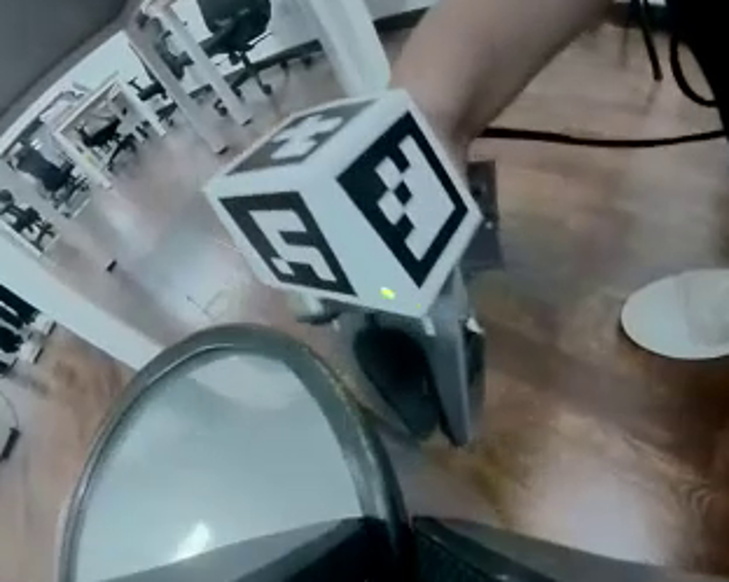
Say the depth of point (x=438, y=220).
Roughly 134 millimetres
How far would I have to move to get from point (x=685, y=529) to point (x=440, y=361) in a straight line?
Roughly 298 millimetres
If I drew a straight line from point (x=566, y=475) to point (x=237, y=562), how long would it be?
Roughly 323 millimetres
Roughly how far is point (x=122, y=314) from point (x=438, y=220) in the actual scene?
Roughly 1028 millimetres
Is the camera closer to point (x=307, y=576) than to point (x=122, y=314)? Answer yes or no.
Yes
Which of these is closer to the viewer: point (x=685, y=529) or point (x=237, y=562)?
Point (x=237, y=562)
